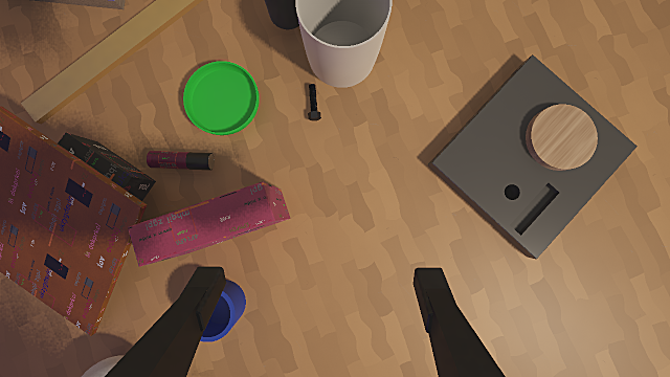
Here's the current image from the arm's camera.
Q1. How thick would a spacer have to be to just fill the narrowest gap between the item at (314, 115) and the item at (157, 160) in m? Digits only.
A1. 0.084

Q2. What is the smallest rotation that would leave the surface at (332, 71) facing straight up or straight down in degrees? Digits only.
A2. 88

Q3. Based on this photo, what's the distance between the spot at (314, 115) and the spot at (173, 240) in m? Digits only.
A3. 0.141

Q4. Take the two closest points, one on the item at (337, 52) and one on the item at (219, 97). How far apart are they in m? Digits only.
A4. 0.047

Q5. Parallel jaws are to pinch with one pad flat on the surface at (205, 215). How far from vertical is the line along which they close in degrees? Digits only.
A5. 0

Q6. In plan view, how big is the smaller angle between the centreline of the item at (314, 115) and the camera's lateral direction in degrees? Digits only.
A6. 86

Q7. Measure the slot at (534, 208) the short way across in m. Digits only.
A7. 0.012

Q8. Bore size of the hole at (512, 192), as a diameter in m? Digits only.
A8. 0.012

